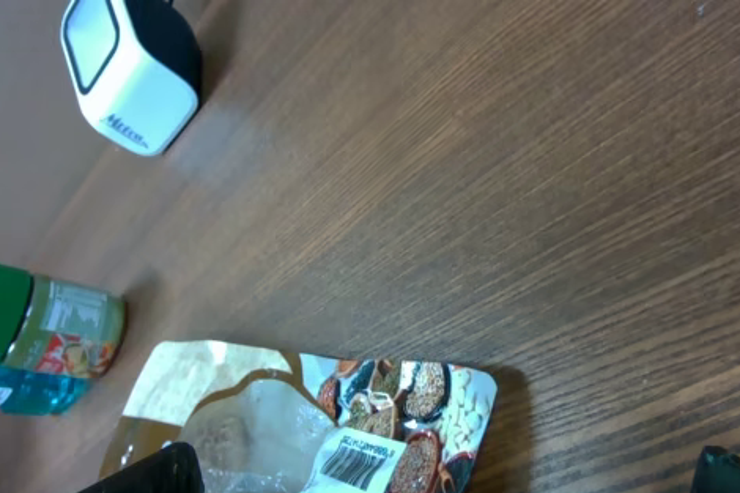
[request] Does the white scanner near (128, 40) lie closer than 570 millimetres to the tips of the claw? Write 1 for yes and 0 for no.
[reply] 1
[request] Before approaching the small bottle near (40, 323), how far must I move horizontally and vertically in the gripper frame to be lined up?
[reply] 267 millimetres to the left; 90 millimetres down
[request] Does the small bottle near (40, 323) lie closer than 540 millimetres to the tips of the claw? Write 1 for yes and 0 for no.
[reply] 1
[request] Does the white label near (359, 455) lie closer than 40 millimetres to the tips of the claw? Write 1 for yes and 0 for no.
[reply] 0
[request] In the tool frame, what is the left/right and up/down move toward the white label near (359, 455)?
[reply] 28 millimetres to the left; 47 millimetres down
